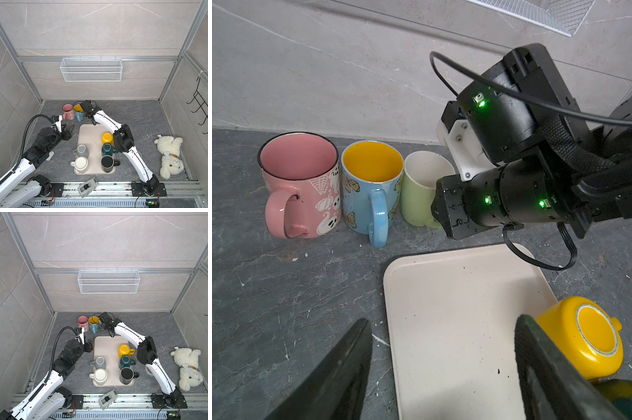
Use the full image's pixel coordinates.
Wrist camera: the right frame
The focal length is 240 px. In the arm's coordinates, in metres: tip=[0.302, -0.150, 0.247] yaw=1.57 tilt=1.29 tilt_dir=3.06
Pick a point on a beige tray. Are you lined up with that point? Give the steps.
Beige tray: at (446, 309)
Spot straight below the gripper: (383, 416)
Gap right in the image ~ 0.070 m
Gap up in the image ~ 0.110 m
Image right, in the arm's axes = (cos(yaw), sin(yaw)) = (cos(1.57), sin(1.57)) = (0.001, 1.000)
Image up, in the arm's axes = (-sin(yaw), cos(yaw)) = (-1.000, 0.001)
Move = gap right * image right + gap up * image up = 0.070 * (0.001, 1.000) + 0.110 * (-1.000, 0.001) = (-0.110, 0.070) m
Target = tip + move = (0.302, -0.150) + (-0.110, 0.070) = (0.192, -0.080) m
Distance to move = sqrt((-0.110)**2 + 0.070**2) = 0.130 m
Lined up (within 0.02 m)? 0.130 >= 0.02, so no
